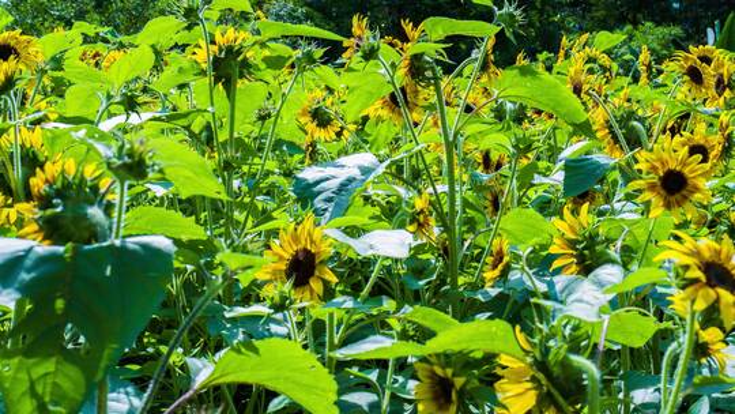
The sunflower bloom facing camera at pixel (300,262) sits 7.9 feet from the camera.
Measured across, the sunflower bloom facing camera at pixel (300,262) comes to 0.4 feet.
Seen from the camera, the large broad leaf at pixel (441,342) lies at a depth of 6.3 feet.
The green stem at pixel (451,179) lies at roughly 8.6 feet from the camera.
